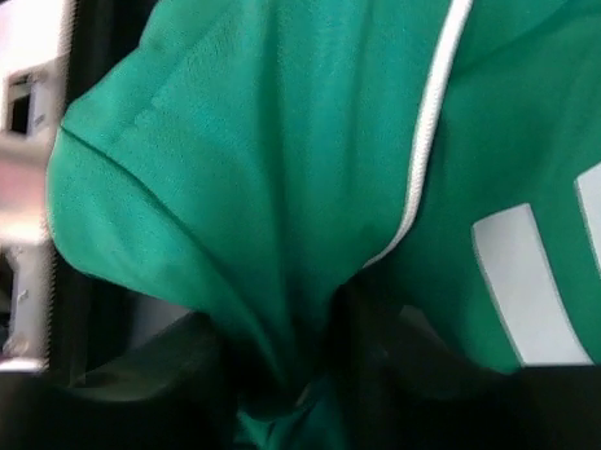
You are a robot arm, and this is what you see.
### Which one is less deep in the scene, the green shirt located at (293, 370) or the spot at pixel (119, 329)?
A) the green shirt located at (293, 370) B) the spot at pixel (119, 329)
A

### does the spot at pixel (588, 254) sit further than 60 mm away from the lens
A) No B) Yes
B

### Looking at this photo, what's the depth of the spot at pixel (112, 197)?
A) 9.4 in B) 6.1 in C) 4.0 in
C

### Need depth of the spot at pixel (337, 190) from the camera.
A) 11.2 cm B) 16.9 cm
A

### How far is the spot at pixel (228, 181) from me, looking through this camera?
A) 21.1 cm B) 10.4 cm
B

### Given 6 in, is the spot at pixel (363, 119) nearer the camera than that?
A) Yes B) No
A

